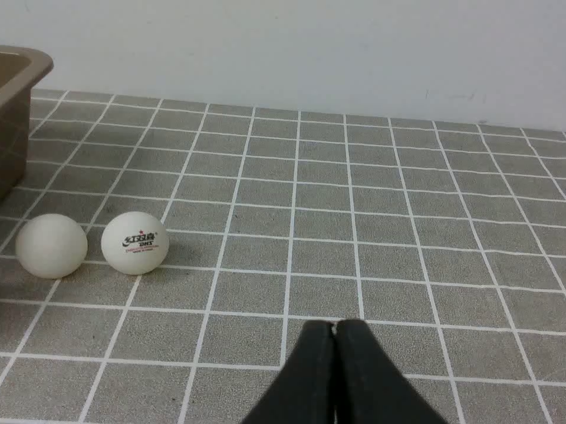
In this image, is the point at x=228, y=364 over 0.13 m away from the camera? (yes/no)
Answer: yes
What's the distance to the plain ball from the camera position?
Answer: 0.330 m
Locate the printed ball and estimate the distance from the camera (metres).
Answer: x=134, y=243, 0.336 m
